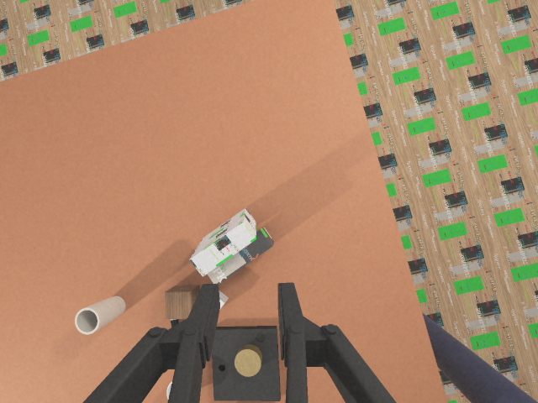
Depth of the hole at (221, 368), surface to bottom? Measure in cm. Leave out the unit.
1
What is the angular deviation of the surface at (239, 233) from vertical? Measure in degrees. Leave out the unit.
76
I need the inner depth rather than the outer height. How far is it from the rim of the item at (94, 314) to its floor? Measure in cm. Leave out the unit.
8
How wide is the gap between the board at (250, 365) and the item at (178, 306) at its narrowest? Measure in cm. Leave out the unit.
4
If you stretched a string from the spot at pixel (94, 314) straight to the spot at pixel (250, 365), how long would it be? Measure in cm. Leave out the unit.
30
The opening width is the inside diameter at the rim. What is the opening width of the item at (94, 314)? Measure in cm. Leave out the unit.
4
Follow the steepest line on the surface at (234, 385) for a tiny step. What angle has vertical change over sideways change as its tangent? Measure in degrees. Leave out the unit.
0
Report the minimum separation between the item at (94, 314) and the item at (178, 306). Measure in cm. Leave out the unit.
10
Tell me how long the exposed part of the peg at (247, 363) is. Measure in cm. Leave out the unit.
2
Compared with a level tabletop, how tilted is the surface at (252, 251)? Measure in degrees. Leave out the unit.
0
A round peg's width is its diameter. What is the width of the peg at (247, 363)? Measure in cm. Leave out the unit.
5
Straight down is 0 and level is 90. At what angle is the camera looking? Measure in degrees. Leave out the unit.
6
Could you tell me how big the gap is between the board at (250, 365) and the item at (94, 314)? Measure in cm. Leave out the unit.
18
